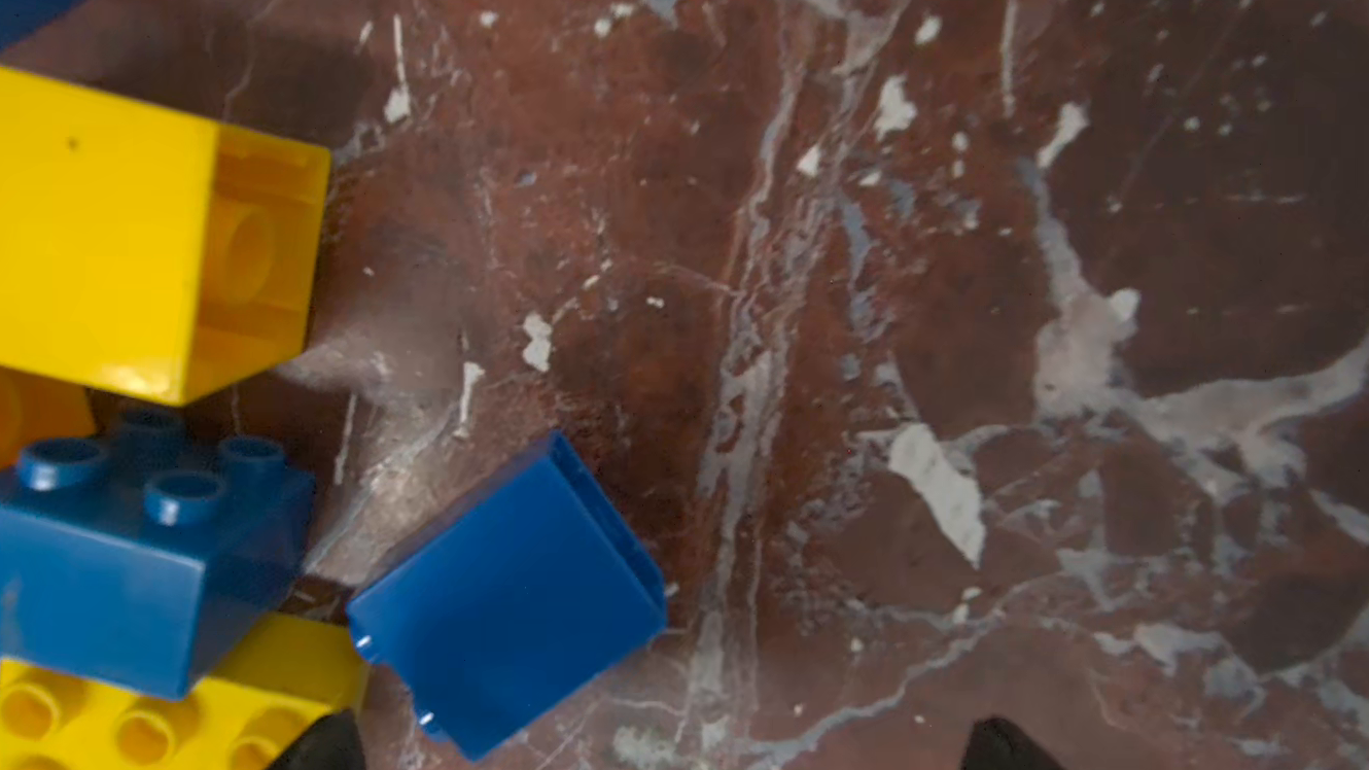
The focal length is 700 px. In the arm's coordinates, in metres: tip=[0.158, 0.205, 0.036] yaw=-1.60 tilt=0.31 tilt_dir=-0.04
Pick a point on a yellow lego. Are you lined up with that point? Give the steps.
Yellow lego: pixel (77, 233)
Spot straight below the gripper: (645, 624)
Offset right in the image ≈ -0.065 m
Offset up in the image ≈ 0.064 m
Image right, in the arm's axes = (cos(yaw), sin(yaw)) = (cos(-1.60), sin(-1.60)) = (-0.029, -1.000)
Image up, in the arm's axes = (-sin(yaw), cos(yaw)) = (1.000, -0.029)
Move = offset right × image right + offset up × image up = -0.065 × (-0.029, -1.000) + 0.064 × (1.000, -0.029) = (0.066, 0.063) m
New position = tip + move = (0.158, 0.205) + (0.066, 0.063) = (0.224, 0.268) m
Length of the move = √(0.066² + 0.063²) = 0.091 m
Lined up (within 0.02 m)? 0.091 ≥ 0.02, so no
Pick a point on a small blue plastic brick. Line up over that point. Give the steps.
Small blue plastic brick: pixel (517, 601)
Spot straight below the gripper: (645, 624)
Offset right in the image ≈ -0.018 m
Offset up in the image ≈ 0.013 m
Image right, in the arm's axes = (cos(yaw), sin(yaw)) = (cos(-1.60), sin(-1.60)) = (-0.029, -1.000)
Image up, in the arm's axes = (-sin(yaw), cos(yaw)) = (1.000, -0.029)
Move = offset right × image right + offset up × image up = -0.018 × (-0.029, -1.000) + 0.013 × (1.000, -0.029) = (0.014, 0.018) m
New position = tip + move = (0.158, 0.205) + (0.014, 0.018) = (0.172, 0.223) m
Length of the move = √(0.014² + 0.018²) = 0.023 m
Lined up already (within 0.02 m)? 0.023 ≥ 0.02, so no
